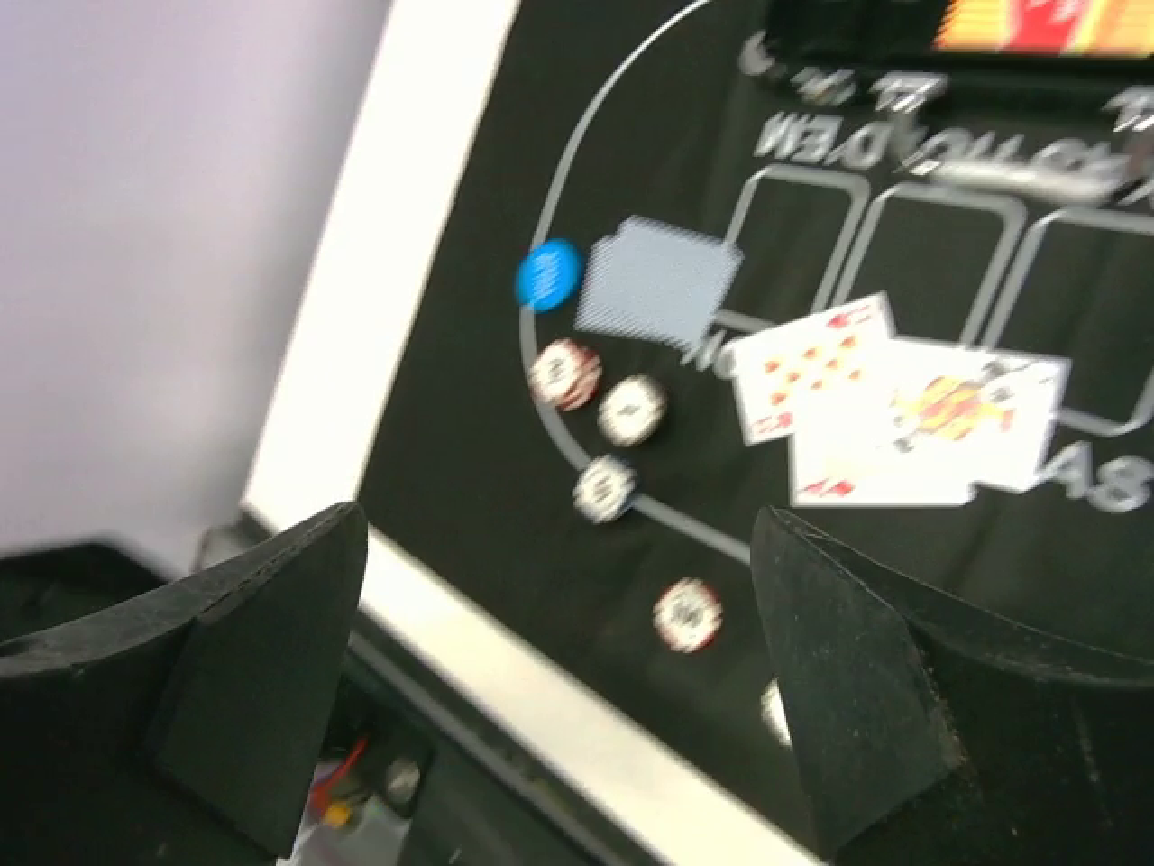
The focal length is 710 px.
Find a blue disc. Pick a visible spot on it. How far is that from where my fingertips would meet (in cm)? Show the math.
Where the fingertips would meet: at (559, 520), depth ≈ 14.9 cm
Blue disc: at (545, 275), depth ≈ 51.2 cm
Forward = object depth - fingertip depth = 51.2 - 14.9 = 36.3 cm
Right of the fingertips ≈ -1.7 cm
Down from the fingertips ≈ -13.0 cm
Total distance = √(forward² + right² + down²) = √(36.3² + (-1.7)² + (-13.0)²) = 38.6 cm
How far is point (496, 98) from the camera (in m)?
0.571
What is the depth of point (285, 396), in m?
0.703
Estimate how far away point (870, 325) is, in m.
0.382
